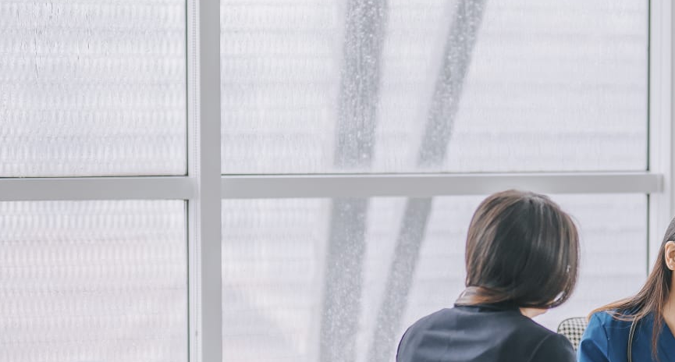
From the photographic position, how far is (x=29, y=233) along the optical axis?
346 centimetres

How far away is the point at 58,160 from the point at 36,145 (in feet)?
0.20

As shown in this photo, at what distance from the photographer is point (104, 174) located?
11.5ft

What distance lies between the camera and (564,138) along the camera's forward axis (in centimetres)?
370

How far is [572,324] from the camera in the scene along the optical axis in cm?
347

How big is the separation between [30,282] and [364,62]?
97 cm

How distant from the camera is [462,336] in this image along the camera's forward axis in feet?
7.55

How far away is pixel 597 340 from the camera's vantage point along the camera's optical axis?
3007mm

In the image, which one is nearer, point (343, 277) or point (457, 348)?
point (457, 348)

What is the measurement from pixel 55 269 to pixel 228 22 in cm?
73

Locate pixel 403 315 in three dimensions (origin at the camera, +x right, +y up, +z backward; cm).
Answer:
(17, -35, -366)

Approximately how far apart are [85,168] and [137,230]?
19 centimetres

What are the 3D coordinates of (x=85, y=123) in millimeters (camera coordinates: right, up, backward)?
(-597, 135, -3487)

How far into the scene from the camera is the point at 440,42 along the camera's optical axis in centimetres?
365

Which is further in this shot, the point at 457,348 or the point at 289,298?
the point at 289,298

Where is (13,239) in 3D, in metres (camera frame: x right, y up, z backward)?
(-0.76, -0.14, -3.46)

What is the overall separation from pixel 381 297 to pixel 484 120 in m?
0.53

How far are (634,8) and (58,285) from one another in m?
1.65

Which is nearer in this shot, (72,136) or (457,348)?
(457,348)

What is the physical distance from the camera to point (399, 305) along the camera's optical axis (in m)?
3.65

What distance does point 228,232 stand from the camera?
3541 mm
